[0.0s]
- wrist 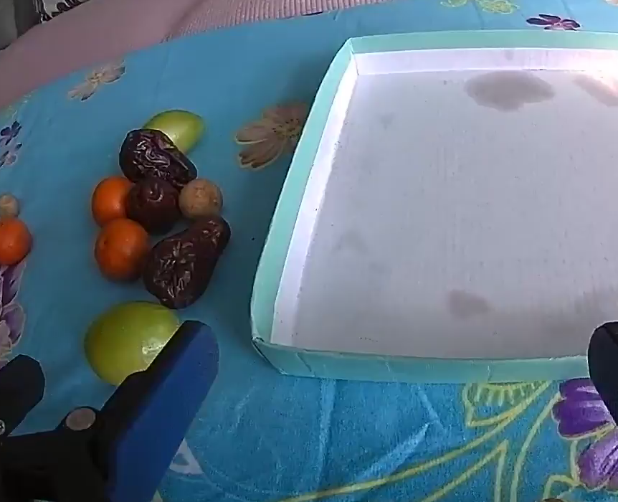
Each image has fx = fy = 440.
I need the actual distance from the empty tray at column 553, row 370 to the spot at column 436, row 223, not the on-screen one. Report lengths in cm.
about 10 cm
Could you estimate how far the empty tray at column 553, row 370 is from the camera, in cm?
about 14 cm
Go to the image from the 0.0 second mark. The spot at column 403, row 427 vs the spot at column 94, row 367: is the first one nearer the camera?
yes
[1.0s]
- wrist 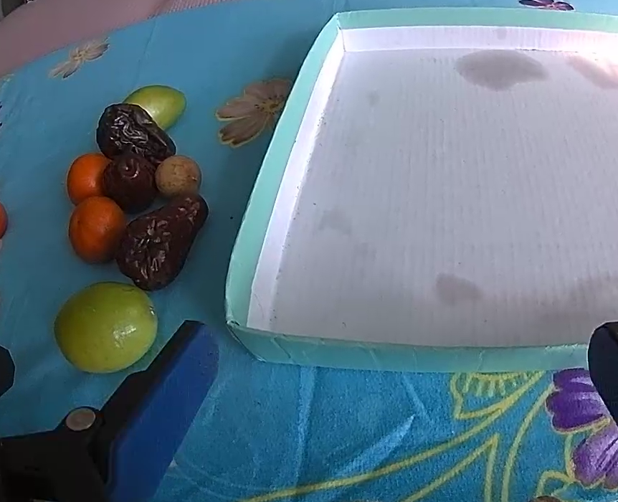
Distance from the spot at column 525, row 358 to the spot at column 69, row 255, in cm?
about 24 cm
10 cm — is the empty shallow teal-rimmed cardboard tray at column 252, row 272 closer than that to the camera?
no
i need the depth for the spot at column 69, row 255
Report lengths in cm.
about 24 cm
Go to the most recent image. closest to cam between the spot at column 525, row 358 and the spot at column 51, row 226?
the spot at column 525, row 358
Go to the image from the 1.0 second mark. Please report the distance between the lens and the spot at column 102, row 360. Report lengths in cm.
about 17 cm
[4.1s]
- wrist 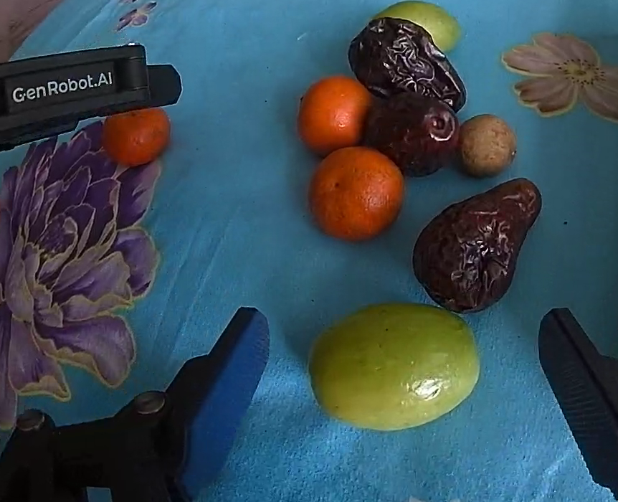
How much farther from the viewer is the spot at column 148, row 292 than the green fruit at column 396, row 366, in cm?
about 7 cm
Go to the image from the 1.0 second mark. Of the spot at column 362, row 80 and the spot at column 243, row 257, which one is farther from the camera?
the spot at column 362, row 80
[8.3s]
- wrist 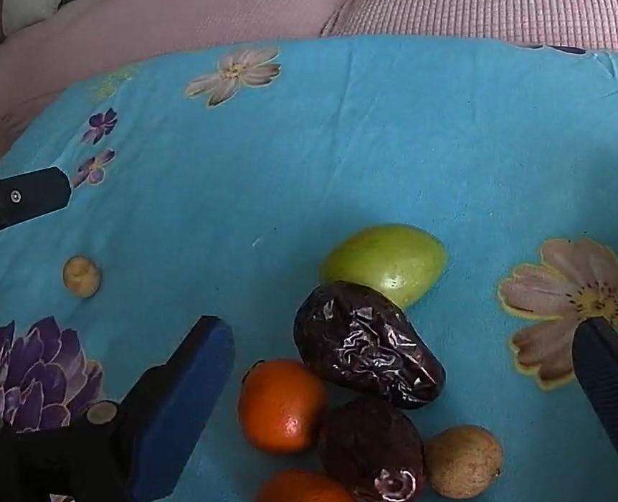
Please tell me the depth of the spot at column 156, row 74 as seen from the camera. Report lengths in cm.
about 39 cm
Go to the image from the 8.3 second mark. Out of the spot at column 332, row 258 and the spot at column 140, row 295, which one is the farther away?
the spot at column 140, row 295
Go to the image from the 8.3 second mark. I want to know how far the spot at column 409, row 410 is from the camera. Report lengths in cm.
about 15 cm
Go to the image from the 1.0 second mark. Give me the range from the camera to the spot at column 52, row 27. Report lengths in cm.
about 57 cm
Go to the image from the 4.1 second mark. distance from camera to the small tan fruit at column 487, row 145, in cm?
about 15 cm
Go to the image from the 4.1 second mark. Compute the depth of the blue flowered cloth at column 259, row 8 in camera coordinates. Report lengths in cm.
about 28 cm
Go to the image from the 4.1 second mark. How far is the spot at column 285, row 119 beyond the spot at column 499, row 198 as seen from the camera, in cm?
about 8 cm
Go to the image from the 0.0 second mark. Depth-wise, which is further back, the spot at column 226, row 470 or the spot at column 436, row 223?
the spot at column 436, row 223
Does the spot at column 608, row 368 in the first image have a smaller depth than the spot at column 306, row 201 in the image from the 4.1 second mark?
yes
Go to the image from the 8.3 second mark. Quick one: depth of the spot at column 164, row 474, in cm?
about 8 cm
